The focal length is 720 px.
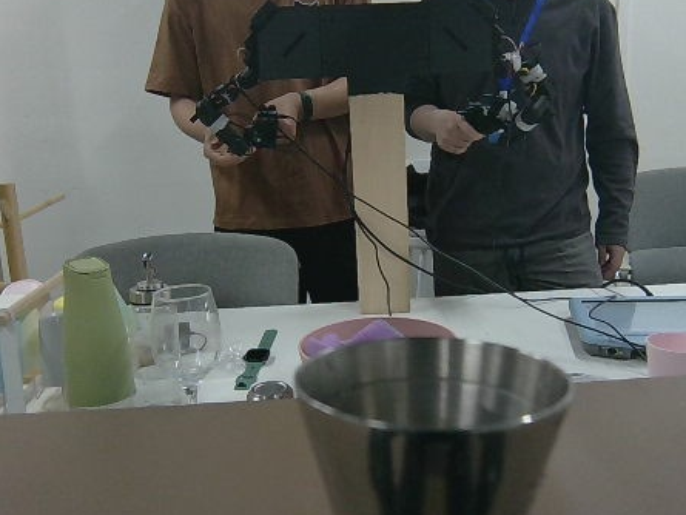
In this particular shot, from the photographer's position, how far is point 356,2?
5.355ft

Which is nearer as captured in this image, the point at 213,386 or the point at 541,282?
the point at 213,386

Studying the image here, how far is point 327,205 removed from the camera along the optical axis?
1630mm

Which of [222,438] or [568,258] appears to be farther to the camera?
[568,258]

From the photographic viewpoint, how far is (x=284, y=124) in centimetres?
152.4

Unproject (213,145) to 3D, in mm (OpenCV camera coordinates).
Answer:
(-277, -240, 1547)

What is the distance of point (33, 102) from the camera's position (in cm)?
244.5

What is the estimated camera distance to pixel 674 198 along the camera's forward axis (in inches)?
86.13

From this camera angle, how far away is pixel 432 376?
19.0 centimetres

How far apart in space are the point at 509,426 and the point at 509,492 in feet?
0.053

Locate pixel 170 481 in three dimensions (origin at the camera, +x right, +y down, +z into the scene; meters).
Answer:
(-0.134, 0.175, 0.565)

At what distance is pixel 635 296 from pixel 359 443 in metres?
1.175

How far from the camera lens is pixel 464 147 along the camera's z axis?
1393 millimetres

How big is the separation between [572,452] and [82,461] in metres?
0.404

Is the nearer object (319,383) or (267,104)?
(319,383)

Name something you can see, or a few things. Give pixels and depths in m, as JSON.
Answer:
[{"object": "top cone", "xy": [433, 474], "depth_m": 0.149}]

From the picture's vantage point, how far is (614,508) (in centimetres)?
49.8

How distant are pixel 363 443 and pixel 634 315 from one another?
109.1 centimetres
